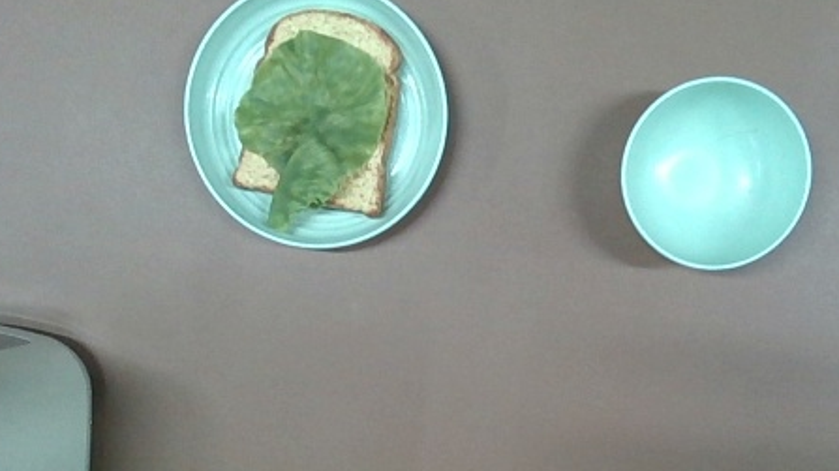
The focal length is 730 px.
### Does the green bowl at (717, 156) have a width above 30 centimetres?
(A) Yes
(B) No
(B) No

### Should the green bowl at (717, 156) go left or right if it is to be horizontally centred in this photo?
(A) right
(B) left
(B) left

